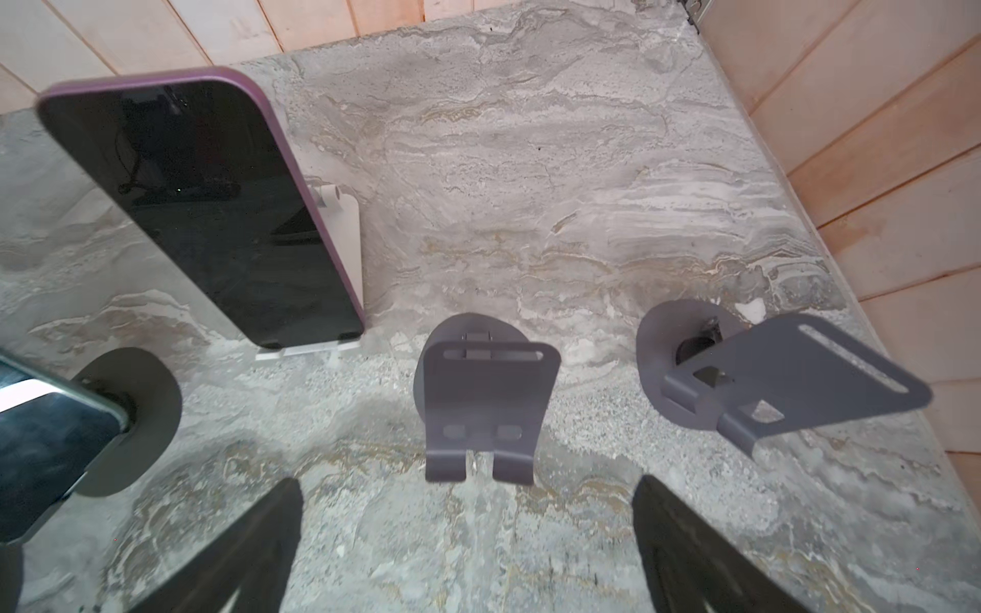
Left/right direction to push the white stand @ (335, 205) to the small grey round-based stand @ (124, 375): left.
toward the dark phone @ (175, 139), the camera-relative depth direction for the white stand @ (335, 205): closer
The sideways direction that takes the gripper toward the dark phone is left.
